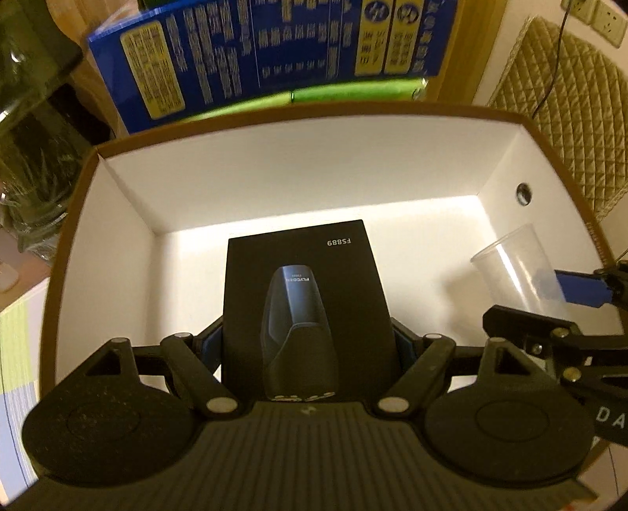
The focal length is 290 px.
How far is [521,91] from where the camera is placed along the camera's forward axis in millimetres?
483

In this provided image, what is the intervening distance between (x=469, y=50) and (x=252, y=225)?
68.3 cm

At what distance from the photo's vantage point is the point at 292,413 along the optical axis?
0.191ft

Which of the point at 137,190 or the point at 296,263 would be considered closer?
the point at 296,263

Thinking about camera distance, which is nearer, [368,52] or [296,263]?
[296,263]

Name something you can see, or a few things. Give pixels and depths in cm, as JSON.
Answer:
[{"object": "black box", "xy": [302, 283], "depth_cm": 13.0}, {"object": "open white tray", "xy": [274, 172], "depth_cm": 21.0}]

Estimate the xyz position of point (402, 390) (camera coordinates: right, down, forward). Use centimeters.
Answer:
(2.4, 3.5, 6.6)

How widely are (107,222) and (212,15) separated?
0.508 ft

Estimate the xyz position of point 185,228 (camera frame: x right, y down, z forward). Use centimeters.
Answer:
(-11.2, -2.0, 25.2)

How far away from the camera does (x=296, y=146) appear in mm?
191

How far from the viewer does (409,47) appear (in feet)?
0.62

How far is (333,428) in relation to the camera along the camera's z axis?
0.175 ft

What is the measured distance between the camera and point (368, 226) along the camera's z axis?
25.7 centimetres

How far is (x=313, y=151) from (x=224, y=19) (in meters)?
0.11

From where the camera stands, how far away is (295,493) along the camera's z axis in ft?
0.12

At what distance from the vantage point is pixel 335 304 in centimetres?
12.9

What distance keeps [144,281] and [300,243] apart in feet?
0.50

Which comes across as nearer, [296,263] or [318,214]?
[296,263]
